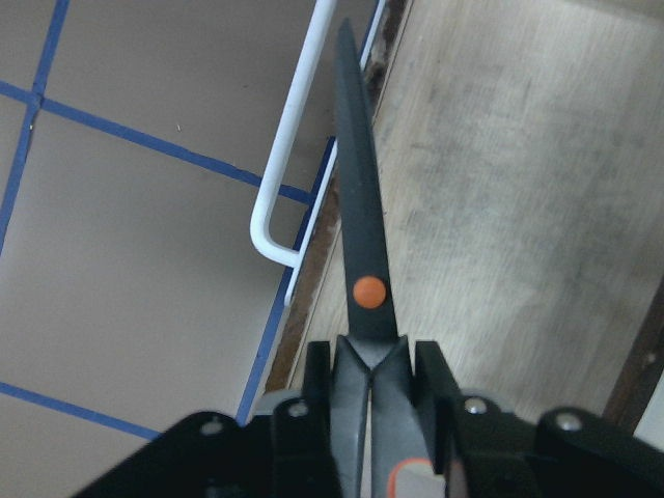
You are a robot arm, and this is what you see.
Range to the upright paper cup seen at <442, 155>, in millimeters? No upright paper cup in this image
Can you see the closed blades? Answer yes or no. Yes
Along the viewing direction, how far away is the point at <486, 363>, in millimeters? 268
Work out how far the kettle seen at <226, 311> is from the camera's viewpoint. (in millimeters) Kettle not visible
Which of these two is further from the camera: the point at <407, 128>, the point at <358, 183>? point at <407, 128>
